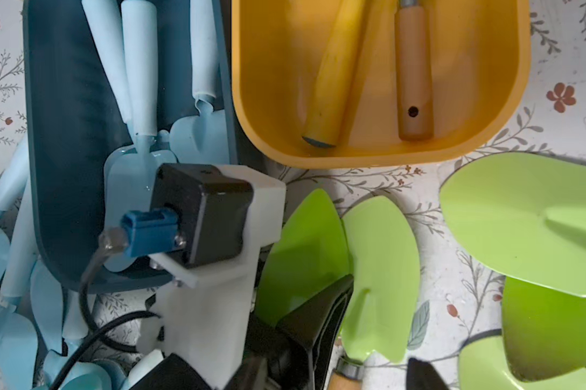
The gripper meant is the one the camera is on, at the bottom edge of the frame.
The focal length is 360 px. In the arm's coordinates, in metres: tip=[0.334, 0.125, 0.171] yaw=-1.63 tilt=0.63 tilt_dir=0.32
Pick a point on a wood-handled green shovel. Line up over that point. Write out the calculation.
Wood-handled green shovel: at (383, 271)
Spot straight below the gripper: (403, 285)
Error right in the image ≈ -0.013 m
Error up in the image ≈ 0.008 m
Image right, in the arm's axes = (cos(yaw), sin(yaw)) = (cos(-1.63), sin(-1.63)) = (-0.059, -0.998)
Image up, in the arm's axes = (-sin(yaw), cos(yaw)) = (0.998, -0.059)
Move = error right × image right + error up × image up = -0.013 × (-0.059, -0.998) + 0.008 × (0.998, -0.059) = (0.009, 0.013) m
Goal = tip + move = (0.334, 0.125) + (0.009, 0.013) = (0.343, 0.138) m
Distance to move = √(0.009² + 0.013²) = 0.016 m
Lined up before the move (within 0.02 m)? 0.016 < 0.02, so yes
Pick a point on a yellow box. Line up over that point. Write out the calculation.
Yellow box: at (519, 70)
Spot straight below the gripper: (403, 285)
Error right in the image ≈ 0.066 m
Error up in the image ≈ 0.108 m
Image right, in the arm's axes = (cos(yaw), sin(yaw)) = (cos(-1.63), sin(-1.63)) = (-0.059, -0.998)
Image up, in the arm's axes = (-sin(yaw), cos(yaw)) = (0.998, -0.059)
Move = error right × image right + error up × image up = 0.066 × (-0.059, -0.998) + 0.108 × (0.998, -0.059) = (0.104, -0.072) m
Goal = tip + move = (0.334, 0.125) + (0.104, -0.072) = (0.438, 0.053) m
Distance to move = √(0.104² + (-0.072)²) = 0.126 m
Lined up before the move (within 0.02 m)? 0.126 ≥ 0.02, so no
